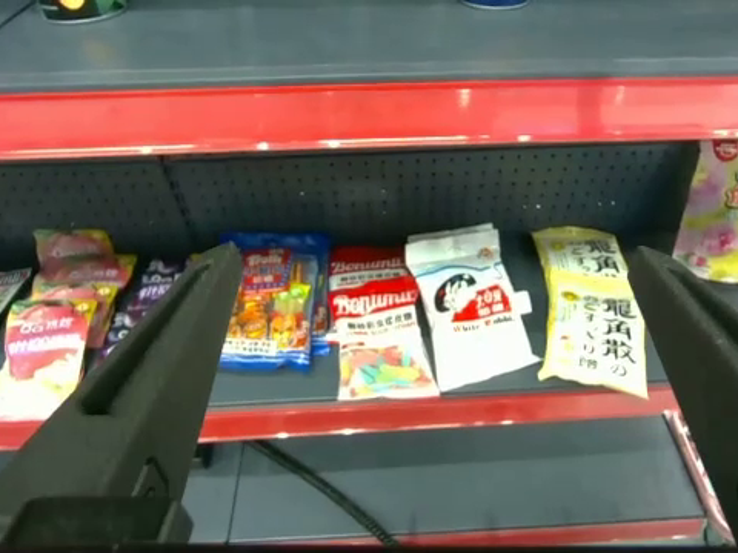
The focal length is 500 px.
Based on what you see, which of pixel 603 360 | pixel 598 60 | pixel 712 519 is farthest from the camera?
pixel 712 519

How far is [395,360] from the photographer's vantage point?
63.8 cm

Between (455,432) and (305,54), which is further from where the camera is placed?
(455,432)

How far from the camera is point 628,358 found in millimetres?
619

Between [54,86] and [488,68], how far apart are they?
0.276 metres

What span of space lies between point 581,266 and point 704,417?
0.689 meters

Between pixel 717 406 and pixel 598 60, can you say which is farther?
pixel 598 60

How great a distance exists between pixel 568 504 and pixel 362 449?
394 mm

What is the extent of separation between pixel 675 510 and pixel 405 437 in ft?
1.670

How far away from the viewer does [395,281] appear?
69.4 cm

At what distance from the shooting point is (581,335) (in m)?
0.643

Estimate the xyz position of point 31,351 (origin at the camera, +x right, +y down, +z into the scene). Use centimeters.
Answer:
(-42.8, 9.6, 66.5)

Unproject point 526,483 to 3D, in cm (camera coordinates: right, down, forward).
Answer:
(29.5, 38.8, 91.7)

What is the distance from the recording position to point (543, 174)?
28.97 inches

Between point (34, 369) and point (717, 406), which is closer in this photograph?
point (717, 406)

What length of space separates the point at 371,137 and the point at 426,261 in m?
0.380

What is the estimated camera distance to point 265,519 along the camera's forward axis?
899 mm

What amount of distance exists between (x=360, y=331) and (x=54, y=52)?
1.374 ft

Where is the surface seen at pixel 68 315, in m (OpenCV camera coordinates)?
(-0.395, 0.053, 0.687)

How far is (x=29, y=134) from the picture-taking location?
34.1 cm

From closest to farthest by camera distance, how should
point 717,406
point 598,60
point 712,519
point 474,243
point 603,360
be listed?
point 717,406
point 598,60
point 603,360
point 474,243
point 712,519

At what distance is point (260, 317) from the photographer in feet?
2.219

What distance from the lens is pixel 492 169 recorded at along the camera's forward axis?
2.390ft
